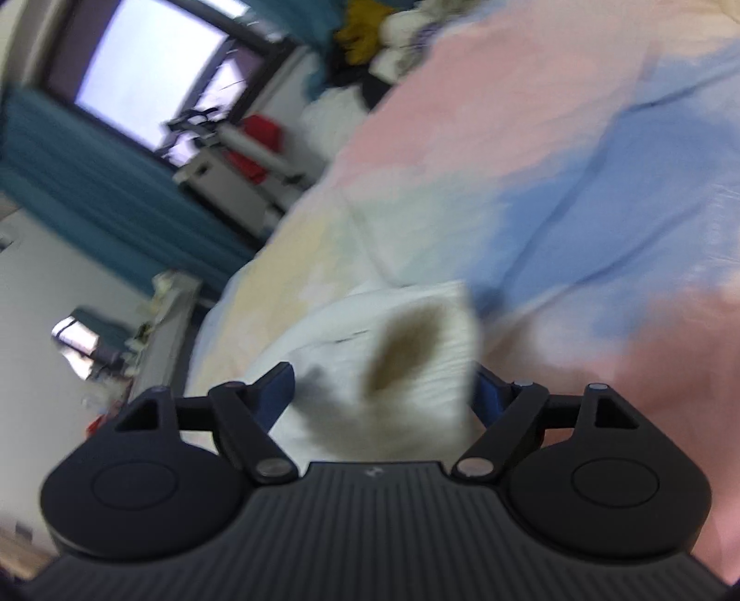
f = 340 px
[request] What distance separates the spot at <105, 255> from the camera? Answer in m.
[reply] 1.699
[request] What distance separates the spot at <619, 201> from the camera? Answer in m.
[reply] 0.180
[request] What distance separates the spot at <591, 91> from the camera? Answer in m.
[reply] 0.224
